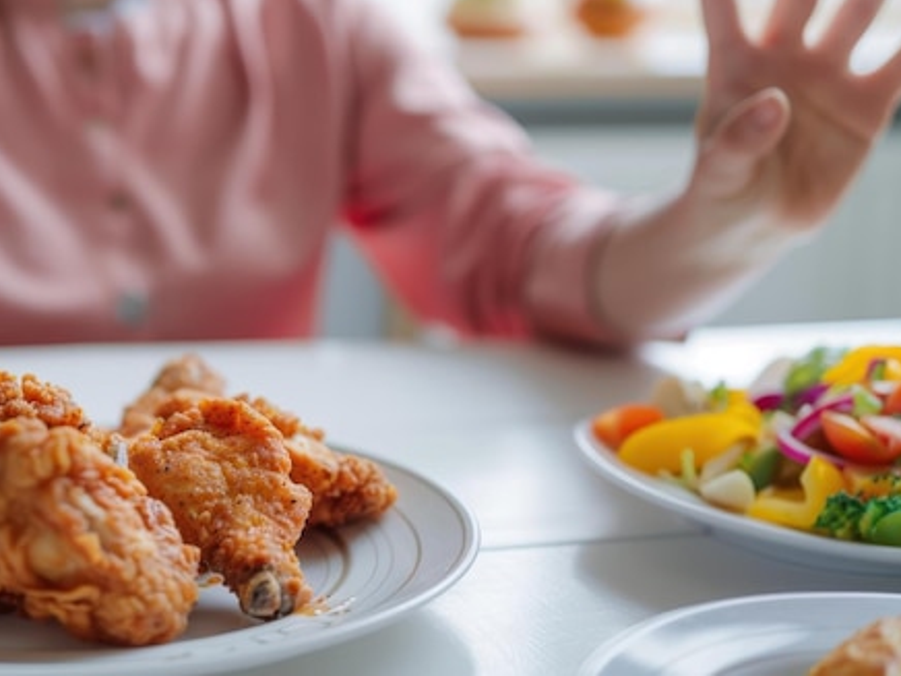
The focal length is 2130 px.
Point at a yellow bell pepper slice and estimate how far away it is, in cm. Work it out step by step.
Pixel: (682, 439)
Edges: (618, 455), (757, 422)
Span in pixels = sqrt((757 - 618)^2 + (455 - 422)^2) = 143 px
Actual span: about 5.1 cm
Depth = focal length * actual span / span in pixels = 2130 * 5.1 / 143 = 76.0 cm
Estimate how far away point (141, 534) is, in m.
0.592
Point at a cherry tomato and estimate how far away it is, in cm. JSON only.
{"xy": [866, 437], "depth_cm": 71.7}
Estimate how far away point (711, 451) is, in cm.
75.3
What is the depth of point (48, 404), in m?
0.626
